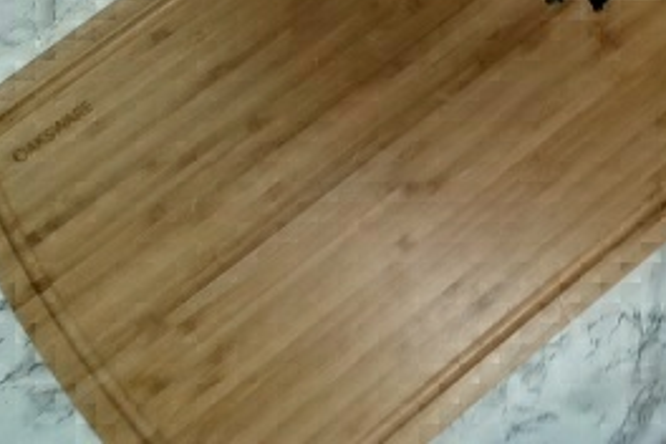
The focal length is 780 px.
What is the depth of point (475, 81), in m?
0.44
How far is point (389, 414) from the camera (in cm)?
40.9
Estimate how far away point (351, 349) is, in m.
0.41
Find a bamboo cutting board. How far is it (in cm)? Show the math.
Location: (326, 172)
Edges: (56, 375), (577, 2)
Size in the image = √((577 − 56)² + (375 − 2)²) = 641 px
Real size ≈ 34.6 cm
Distance from the camera = focal length × real size ÷ size in the image = 780 × 34.6 ÷ 641 = 42.1 cm
